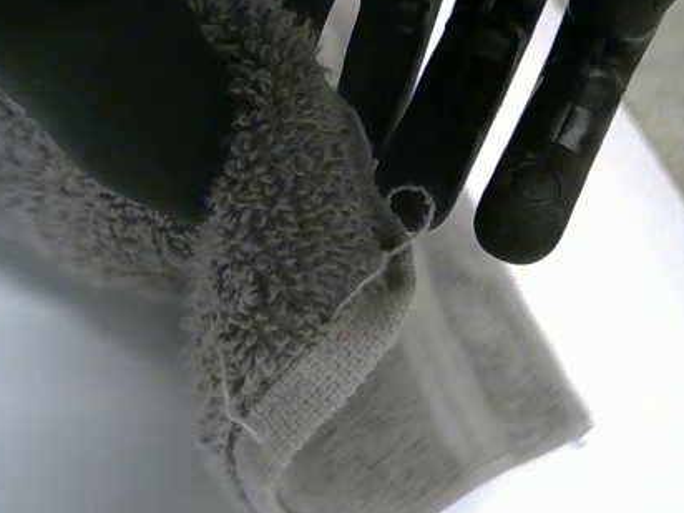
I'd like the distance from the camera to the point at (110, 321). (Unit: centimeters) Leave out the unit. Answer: 18.3
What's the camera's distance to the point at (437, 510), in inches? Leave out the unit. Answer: 9.0
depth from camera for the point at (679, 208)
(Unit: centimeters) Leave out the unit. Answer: 63.1
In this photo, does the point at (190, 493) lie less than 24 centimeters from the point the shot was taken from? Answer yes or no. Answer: yes
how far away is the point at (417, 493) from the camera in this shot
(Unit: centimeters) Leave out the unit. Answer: 22.5
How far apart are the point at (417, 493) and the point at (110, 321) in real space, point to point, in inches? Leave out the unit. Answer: 4.7
